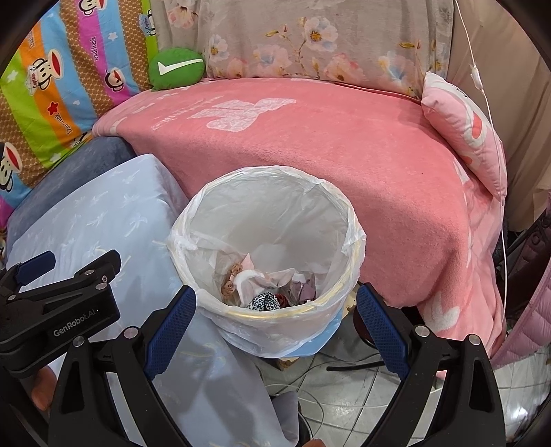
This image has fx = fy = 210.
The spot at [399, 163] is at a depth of 0.32 m.
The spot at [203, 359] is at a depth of 0.17 m.
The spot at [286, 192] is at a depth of 0.36 m.
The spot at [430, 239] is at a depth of 0.27 m.
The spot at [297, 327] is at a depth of 0.21 m.
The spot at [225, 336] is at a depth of 0.22 m.
